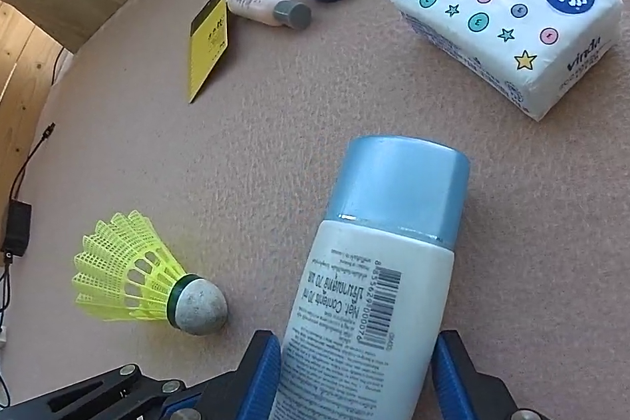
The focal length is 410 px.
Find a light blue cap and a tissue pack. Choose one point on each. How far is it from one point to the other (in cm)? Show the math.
Light blue cap: pixel (402, 186), depth ≈ 11.2 cm
Tissue pack: pixel (527, 23), depth ≈ 11.1 cm
Offset across the image ≈ 6.9 cm
Depth offset = 11.2 - 11.1 = 0.1 cm
Distance = √(offset across the image² + depth offset²) = √(6.9² + 0.1²) = 6.9 cm
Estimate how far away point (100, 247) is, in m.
0.176
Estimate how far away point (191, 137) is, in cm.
23.9
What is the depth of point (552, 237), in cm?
12.2
